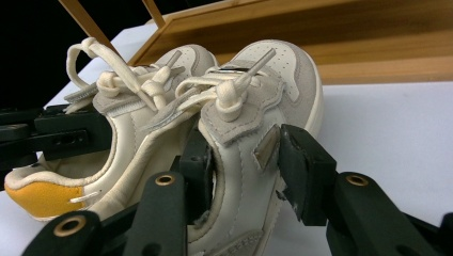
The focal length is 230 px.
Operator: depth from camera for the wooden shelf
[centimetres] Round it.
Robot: 25
